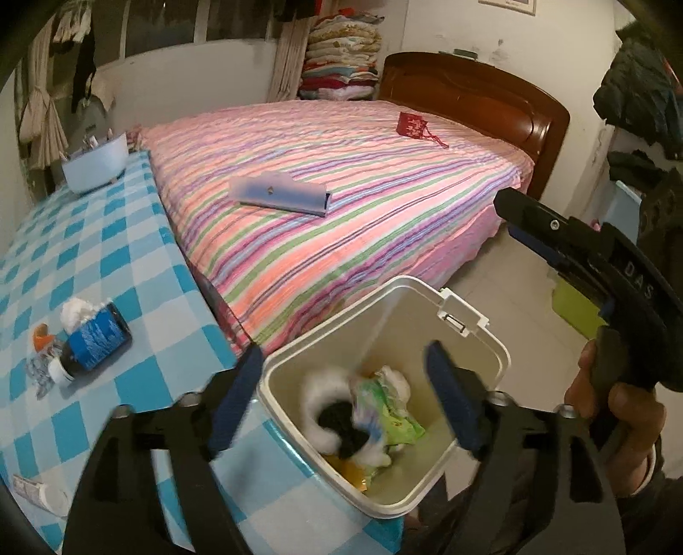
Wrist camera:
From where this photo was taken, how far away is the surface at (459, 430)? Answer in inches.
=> roughly 2.9 in
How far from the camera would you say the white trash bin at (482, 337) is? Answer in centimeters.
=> roughly 25.3 cm
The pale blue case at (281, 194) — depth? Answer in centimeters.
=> roughly 34.5 cm
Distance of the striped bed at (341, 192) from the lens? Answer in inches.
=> roughly 17.2 in
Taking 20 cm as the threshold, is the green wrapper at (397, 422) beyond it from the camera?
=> yes
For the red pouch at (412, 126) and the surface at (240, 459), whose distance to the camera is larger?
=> the red pouch at (412, 126)
